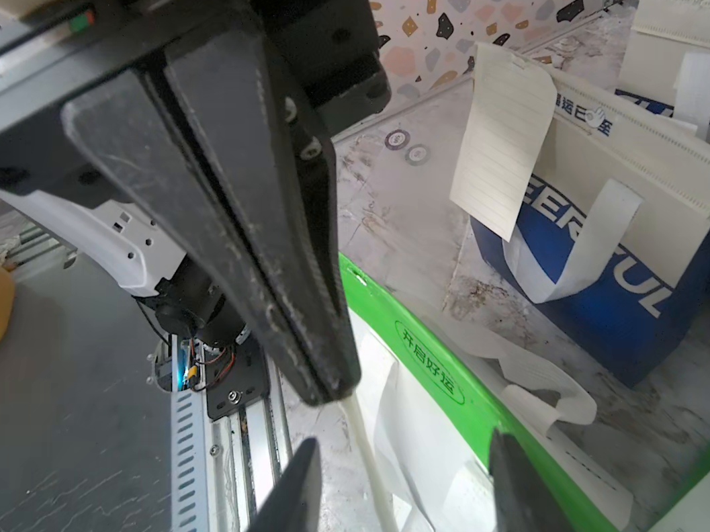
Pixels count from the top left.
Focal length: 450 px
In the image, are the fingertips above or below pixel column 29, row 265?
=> Below.
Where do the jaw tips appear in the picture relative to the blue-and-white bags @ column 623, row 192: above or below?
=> Below.
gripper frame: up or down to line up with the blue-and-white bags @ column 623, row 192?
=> Down.
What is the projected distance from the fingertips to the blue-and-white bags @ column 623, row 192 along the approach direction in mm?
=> Roughly 199 mm.
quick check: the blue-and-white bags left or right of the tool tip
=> Right.
